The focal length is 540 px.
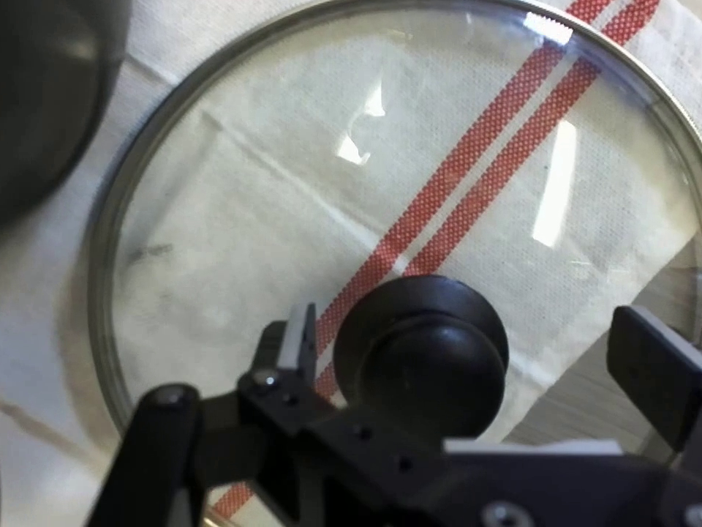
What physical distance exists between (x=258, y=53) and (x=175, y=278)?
0.090 meters

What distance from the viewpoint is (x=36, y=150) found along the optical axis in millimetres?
140

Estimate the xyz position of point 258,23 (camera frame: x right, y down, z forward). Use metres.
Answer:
(-0.032, -0.084, 0.188)

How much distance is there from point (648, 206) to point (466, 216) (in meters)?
0.070

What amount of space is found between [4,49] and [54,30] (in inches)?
0.78

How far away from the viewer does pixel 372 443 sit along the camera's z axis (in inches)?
3.53

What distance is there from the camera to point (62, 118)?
146 mm

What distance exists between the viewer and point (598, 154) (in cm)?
19.9

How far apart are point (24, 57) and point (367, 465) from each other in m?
0.111

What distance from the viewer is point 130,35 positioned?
18.9 centimetres

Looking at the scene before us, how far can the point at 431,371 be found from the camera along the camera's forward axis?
16.5 centimetres

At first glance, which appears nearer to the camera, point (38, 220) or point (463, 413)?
point (463, 413)

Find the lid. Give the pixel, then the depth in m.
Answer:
(417,206), 0.203 m

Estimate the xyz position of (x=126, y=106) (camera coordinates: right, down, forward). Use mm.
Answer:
(-81, -57, 195)

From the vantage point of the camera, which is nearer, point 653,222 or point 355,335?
point 355,335

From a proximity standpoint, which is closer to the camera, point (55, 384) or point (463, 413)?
point (463, 413)

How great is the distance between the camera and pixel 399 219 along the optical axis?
20.5 cm

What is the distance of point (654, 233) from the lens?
207 millimetres
